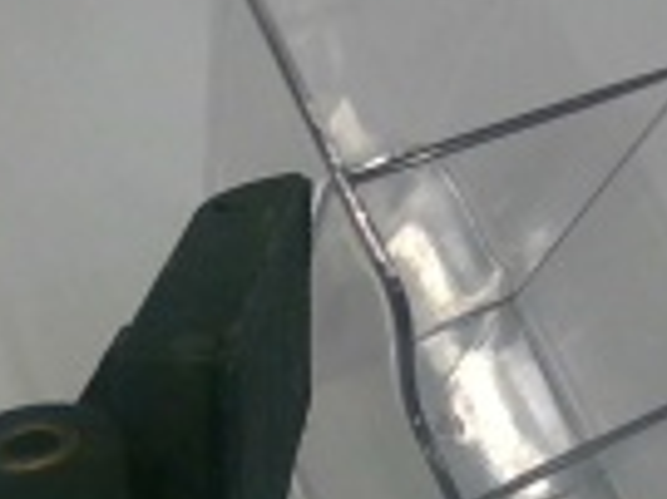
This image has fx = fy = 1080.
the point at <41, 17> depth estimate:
255 mm.
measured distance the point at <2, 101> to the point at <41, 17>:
24 mm.
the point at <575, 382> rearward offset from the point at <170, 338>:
159 mm.
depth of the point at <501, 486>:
221 mm.
